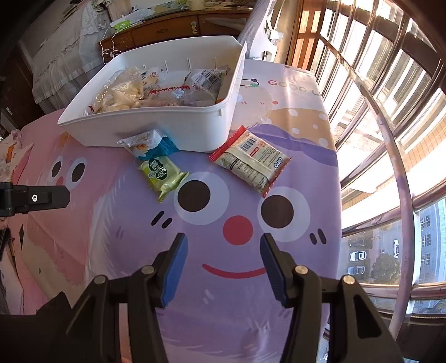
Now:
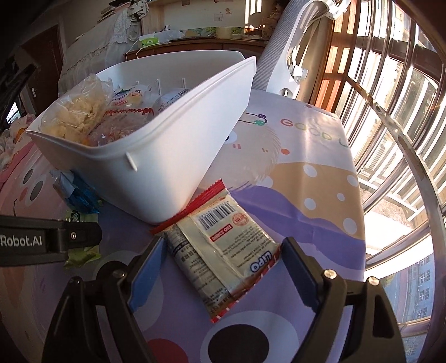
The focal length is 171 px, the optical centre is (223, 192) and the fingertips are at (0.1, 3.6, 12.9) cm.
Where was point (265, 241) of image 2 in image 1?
[277, 152]
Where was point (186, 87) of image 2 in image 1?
[195, 65]
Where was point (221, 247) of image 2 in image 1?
[256, 158]
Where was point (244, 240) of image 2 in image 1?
[267, 153]
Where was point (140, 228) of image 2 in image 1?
[201, 157]
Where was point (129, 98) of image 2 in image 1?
[148, 80]
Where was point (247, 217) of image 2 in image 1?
[264, 142]
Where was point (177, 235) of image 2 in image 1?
[231, 157]
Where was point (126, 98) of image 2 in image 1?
[145, 79]
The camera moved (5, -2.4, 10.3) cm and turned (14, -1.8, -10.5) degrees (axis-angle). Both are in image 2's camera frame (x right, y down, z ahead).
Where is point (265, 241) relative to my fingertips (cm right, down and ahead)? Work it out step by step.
In image 1: (277, 152)
Lens distortion: too large to triangulate
Depth by eye ~ 11.0 cm
Right of the camera ~ 2.8 cm
Down from the camera ~ 3.3 cm
Offset = (right, down, depth) - fingertips = (2.8, 3.3, 11.0) - (0.1, 3.6, 12.9) = (2.7, -0.3, -1.9) cm
Is that point where the fingertips would close? maybe
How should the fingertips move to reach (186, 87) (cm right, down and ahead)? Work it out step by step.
In image 1: (195, 65)
Lens distortion: too large to triangulate
Depth by eye ~ 25.8 cm
Right of the camera ~ -6.7 cm
Down from the camera ~ -18.7 cm
Offset = (right, down, depth) - fingertips = (-6.7, -18.7, 25.8) - (0.1, 3.6, 12.9) = (-6.8, -22.3, 12.9) cm
Is that point where the fingertips would close? no
